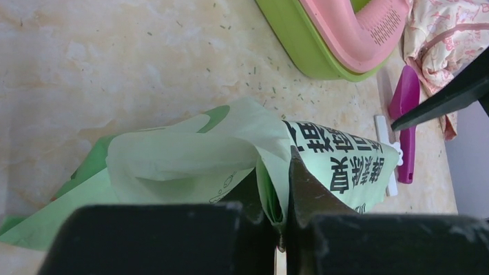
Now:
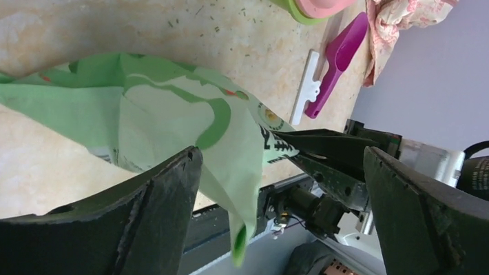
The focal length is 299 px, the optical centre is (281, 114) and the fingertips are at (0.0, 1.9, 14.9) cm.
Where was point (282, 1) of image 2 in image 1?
[329, 69]
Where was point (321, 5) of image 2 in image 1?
[364, 58]
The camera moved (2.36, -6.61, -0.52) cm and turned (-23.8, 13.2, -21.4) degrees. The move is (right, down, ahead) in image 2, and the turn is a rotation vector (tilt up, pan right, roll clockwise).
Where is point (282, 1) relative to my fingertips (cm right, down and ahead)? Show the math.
Match in image 1: (329, 69)
Lens distortion: small
Corrected for the turn = (329, 69) rotated by (23.8, -13.2, 21.4) degrees = (303, -59)
Disparity in y = -59 - 1 = -60 px
Pixels from centre = -59 - 114 = -173 px
Depth = (focal length * move down - pixels from centre * move ahead) / disparity = (299 * (-6.61) - (-173) * (-0.52)) / (-60) = (-1976.39 - 89.96) / (-60) = -2066.35 / (-60) = 34.4 cm
Right of the camera = (x - centre x) * depth / focal length = (282 - 281) * 34.4 / 299 = 0.1 cm
Down from the camera = (y - centre y) * depth / focal length = (1 - 114) * 34.4 / 299 = -13.0 cm
From the fingertips = (right, down, depth) - fingertips = (0.1, -13.0, 34.4) - (0.0, 1.9, 14.9) = (0.1, -14.9, 19.5) cm
Between the fingers? no
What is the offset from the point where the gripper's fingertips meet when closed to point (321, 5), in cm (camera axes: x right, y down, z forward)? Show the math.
Match in image 1: (364, 58)
Lens distortion: small
Corrected for the turn = (364, 58) rotated by (23.8, -13.2, 21.4) degrees = (342, -53)
Disparity in y = -53 - 5 = -58 px
Pixels from centre = -53 - 114 = -167 px
Depth = (focal length * move down - pixels from centre * move ahead) / disparity = (299 * (-6.61) - (-167) * (-0.52)) / (-58) = (-1976.39 - 86.84) / (-58) = -2063.23 / (-58) = 35.6 cm
Right of the camera = (x - centre x) * depth / focal length = (321 - 281) * 35.6 / 299 = 4.8 cm
Down from the camera = (y - centre y) * depth / focal length = (5 - 114) * 35.6 / 299 = -13.0 cm
From the fingertips = (right, down, depth) - fingertips = (4.8, -13.0, 35.6) - (0.0, 1.9, 14.9) = (4.8, -14.9, 20.7) cm
Between the fingers? no
